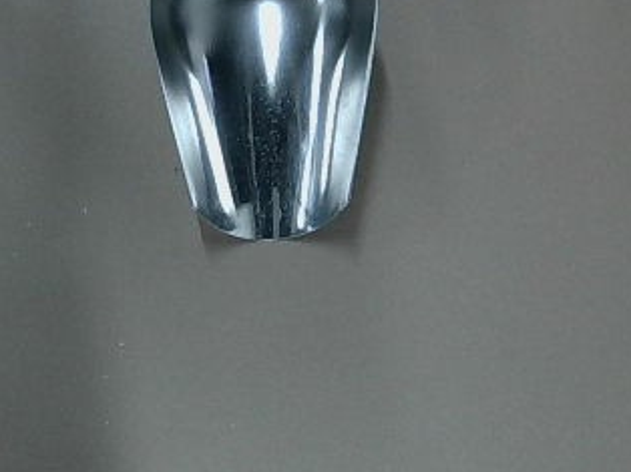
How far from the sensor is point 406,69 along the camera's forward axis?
432 millimetres

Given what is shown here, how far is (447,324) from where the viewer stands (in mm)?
424

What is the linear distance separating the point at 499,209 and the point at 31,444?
0.772 feet

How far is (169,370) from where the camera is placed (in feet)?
1.363

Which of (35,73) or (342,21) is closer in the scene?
(342,21)

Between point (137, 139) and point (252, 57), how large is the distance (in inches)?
2.72

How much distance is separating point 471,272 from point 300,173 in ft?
0.292

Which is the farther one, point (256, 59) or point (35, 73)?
point (35, 73)

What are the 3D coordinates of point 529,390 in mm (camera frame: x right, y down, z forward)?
(92, 67, 423)

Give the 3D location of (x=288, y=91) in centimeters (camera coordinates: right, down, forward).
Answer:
(-1.2, -6.2, 39.9)

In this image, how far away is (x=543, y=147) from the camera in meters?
0.431

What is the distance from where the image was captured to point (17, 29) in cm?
42.4

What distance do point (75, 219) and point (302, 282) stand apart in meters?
0.108

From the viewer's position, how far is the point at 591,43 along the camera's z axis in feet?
1.430

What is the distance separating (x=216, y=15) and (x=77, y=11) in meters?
0.078

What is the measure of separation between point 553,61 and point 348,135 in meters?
0.104

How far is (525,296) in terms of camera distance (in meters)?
0.426

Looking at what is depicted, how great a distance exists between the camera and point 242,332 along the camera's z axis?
419 mm

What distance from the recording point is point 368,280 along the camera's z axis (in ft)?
1.389

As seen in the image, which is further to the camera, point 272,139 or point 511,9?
point 511,9

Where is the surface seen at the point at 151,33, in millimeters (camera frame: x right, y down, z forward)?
(-76, -95, 427)
